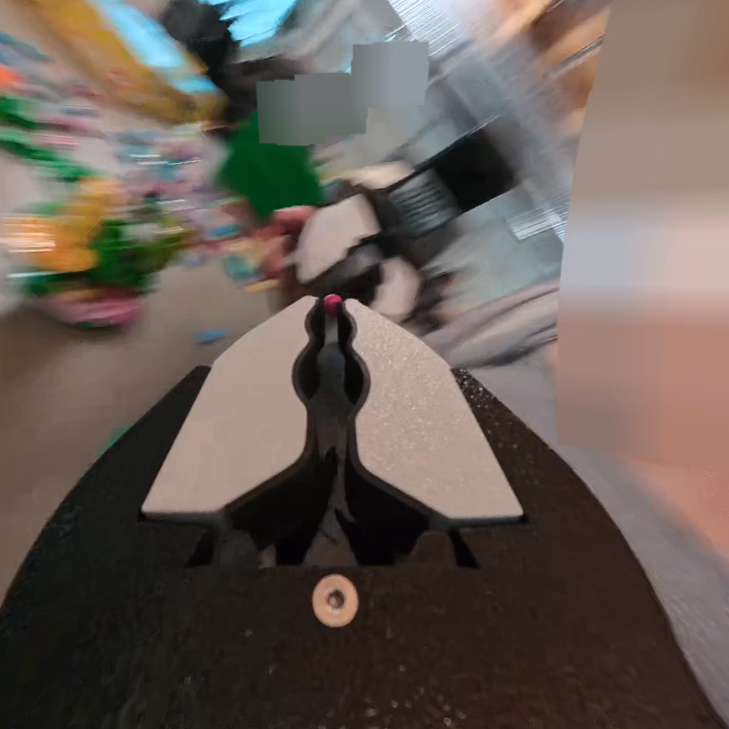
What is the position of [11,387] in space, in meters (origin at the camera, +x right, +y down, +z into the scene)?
(-0.139, 0.009, 0.141)

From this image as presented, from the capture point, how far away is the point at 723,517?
199 millimetres

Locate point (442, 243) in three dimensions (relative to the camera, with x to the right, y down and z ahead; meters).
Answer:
(0.065, -0.104, 0.326)

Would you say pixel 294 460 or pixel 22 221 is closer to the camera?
pixel 294 460

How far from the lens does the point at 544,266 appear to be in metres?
4.889

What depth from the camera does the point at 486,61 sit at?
169.42 inches

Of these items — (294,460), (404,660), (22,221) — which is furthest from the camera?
(22,221)

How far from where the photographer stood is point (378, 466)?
7.4 cm

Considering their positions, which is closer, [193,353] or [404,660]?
[404,660]

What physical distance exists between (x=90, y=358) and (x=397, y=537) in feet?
0.581

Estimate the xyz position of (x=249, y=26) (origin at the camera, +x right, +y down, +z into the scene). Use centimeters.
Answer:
(-129.1, -378.7, 390.8)

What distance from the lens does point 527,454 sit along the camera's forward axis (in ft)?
0.259

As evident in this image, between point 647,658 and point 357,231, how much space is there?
197 mm

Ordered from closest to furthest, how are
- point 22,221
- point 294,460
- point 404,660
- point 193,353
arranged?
point 404,660, point 294,460, point 22,221, point 193,353

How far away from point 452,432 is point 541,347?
284mm

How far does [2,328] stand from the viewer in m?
0.150

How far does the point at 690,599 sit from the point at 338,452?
0.208m

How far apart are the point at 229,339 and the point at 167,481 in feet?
0.784

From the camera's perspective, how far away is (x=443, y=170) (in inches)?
10.11

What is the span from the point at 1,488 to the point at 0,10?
495 millimetres

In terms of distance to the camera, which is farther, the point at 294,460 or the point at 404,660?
the point at 294,460

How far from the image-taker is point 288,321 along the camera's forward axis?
110mm

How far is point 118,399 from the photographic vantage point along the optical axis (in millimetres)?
178
